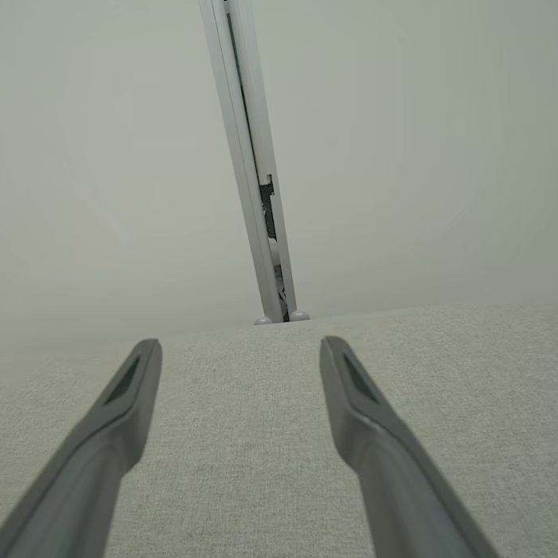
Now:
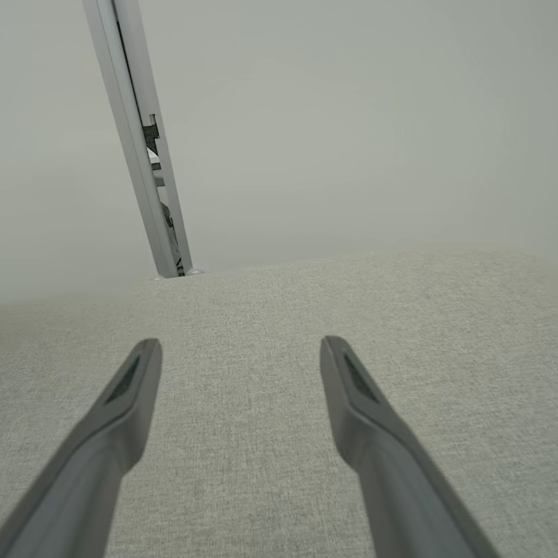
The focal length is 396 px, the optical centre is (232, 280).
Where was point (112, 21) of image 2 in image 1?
[237, 97]
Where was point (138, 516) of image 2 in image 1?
[315, 530]
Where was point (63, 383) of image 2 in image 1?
[222, 413]
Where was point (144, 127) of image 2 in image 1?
[261, 185]
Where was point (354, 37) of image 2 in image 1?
[461, 95]
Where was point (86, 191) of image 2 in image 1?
[206, 241]
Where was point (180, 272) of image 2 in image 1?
[284, 315]
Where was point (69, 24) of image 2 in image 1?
[201, 102]
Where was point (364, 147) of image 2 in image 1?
[473, 195]
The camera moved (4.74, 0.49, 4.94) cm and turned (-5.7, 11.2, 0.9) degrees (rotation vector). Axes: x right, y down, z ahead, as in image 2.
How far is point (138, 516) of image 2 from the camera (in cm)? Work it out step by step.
In image 1: (315, 530)
Lens distortion: small
Corrected for the turn = (315, 530) rotated by (5.7, -11.2, -0.9) degrees = (237, 473)
Shift in x = 237 - 138 = 99 px
Pixels from centre = 237 - 232 = 5 px
Depth = (focal length · move right - pixels from centre · move ahead) / shift = (396 · 4.74 - 5 · 4.94) / 99 = (1877.04 - 24.7) / 99 = 1852.34 / 99 = 18.7 cm
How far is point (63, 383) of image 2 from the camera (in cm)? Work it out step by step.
In image 1: (222, 413)
Lens distortion: small
Corrected for the turn = (222, 413) rotated by (5.7, -11.2, -0.9) degrees = (146, 374)
Shift in x = 146 - 63 = 83 px
Pixels from centre = 146 - 232 = -86 px
Depth = (focal length · move right - pixels from centre · move ahead) / shift = (396 · 4.74 - (-86) · 4.94) / 83 = (1877.04 - (-424.84)) / 83 = 2301.88 / 83 = 27.7 cm
